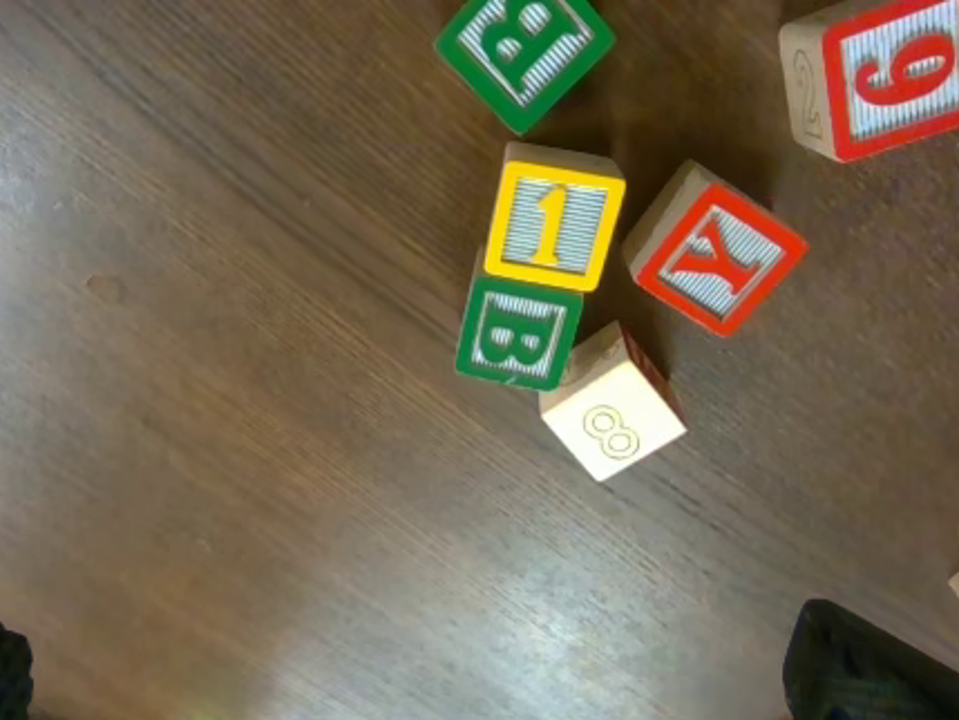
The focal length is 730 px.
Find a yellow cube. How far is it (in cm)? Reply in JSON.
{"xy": [559, 186], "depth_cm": 17.9}
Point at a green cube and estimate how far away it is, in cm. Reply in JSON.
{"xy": [521, 316], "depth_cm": 19.7}
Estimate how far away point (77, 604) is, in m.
0.330
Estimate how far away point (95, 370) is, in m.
0.266
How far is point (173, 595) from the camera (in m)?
0.316
